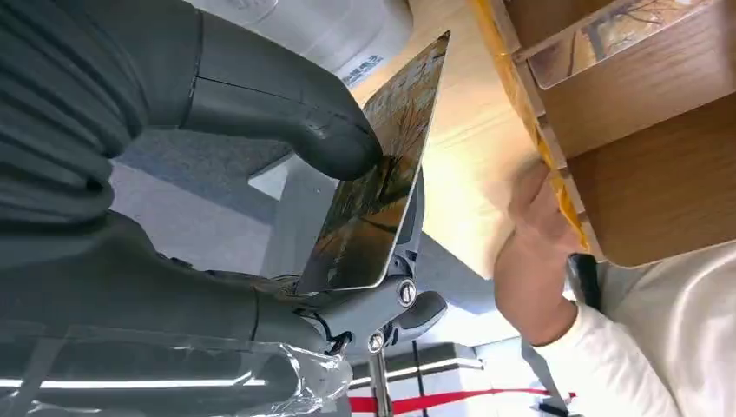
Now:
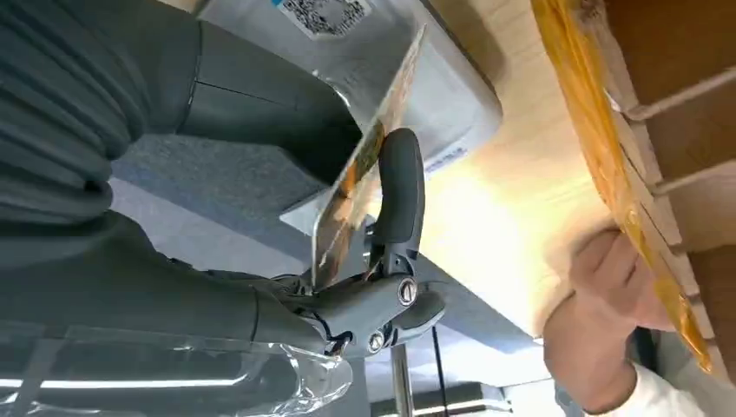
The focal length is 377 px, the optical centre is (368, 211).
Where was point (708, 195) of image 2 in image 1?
[591, 93]
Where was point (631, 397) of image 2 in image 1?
[571, 329]
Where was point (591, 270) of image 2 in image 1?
[527, 202]
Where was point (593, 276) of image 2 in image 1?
[528, 208]
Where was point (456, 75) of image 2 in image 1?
out of view
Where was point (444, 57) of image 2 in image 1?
out of view
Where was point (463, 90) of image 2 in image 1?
out of view
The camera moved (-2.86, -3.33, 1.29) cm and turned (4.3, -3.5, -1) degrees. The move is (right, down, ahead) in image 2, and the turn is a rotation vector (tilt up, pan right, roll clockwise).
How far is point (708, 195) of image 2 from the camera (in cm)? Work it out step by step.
In image 1: (591, 93)
Lens distortion: small
Corrected for the turn = (591, 93) rotated by (-4.3, 3.5, 1) degrees = (620, 124)
Parallax in x = 620 - 708 = -88 px
Pixels from centre = 620 - 368 = 252 px
Depth = (focal length * move right - pixels from centre * move ahead) / parallax = (377 * (-2.86) - 252 * 1.29) / (-88) = (-1078.22 - 325.08) / (-88) = -1403.3 / (-88) = 15.9 cm
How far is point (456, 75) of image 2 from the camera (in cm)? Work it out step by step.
In image 1: out of view, so can't triangulate
Depth: about 14.9 cm
